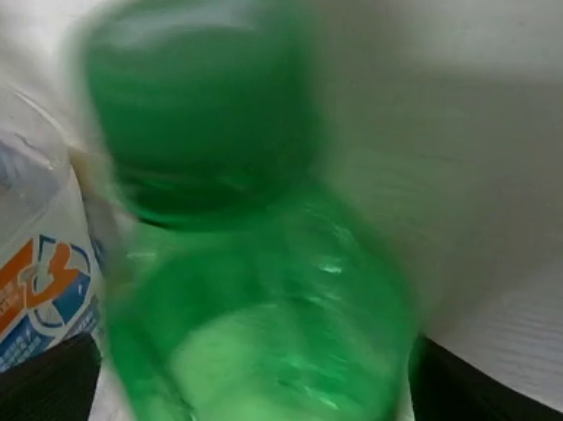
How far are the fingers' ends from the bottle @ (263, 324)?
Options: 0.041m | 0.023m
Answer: 0.041m
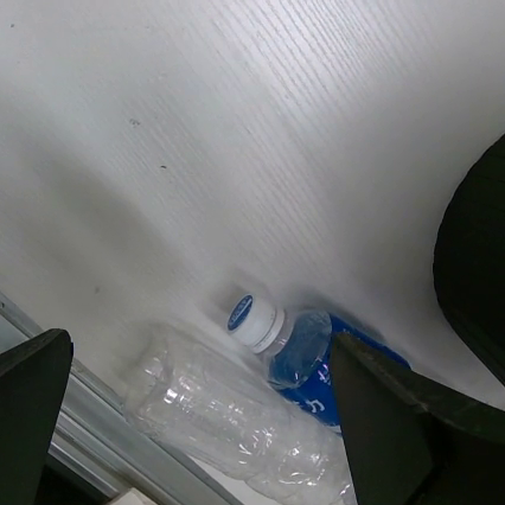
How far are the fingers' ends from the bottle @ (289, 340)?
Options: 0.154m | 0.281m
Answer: 0.154m
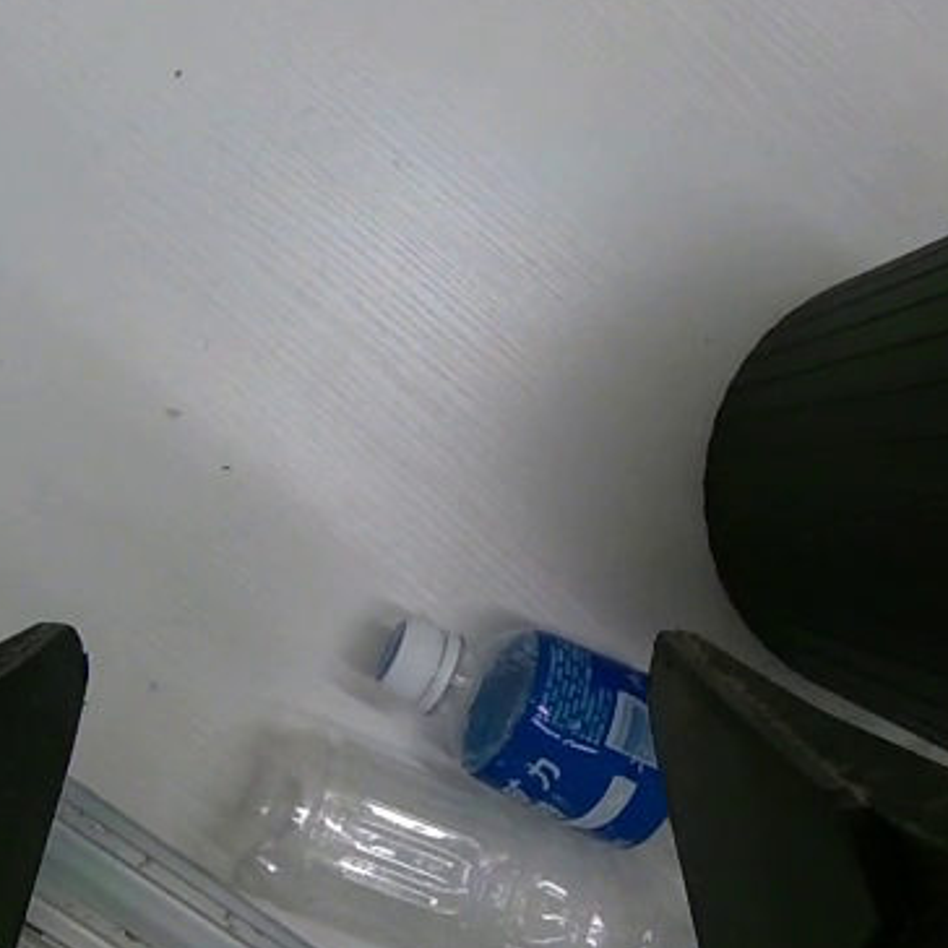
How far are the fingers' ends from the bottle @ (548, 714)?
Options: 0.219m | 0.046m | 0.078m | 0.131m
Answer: 0.219m
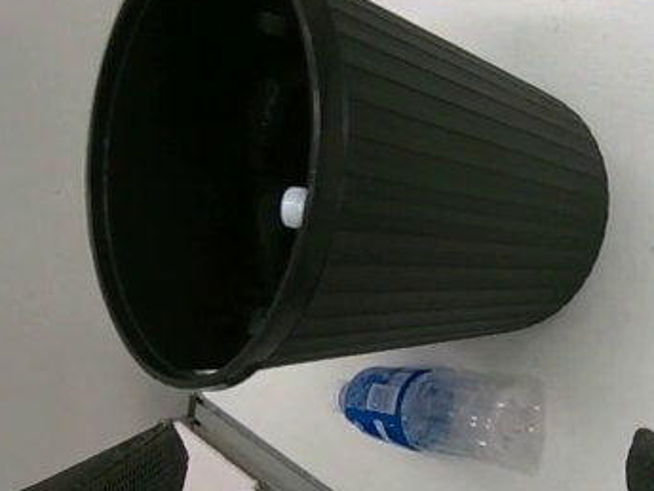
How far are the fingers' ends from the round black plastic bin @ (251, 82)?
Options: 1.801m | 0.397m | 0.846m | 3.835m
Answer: 0.397m
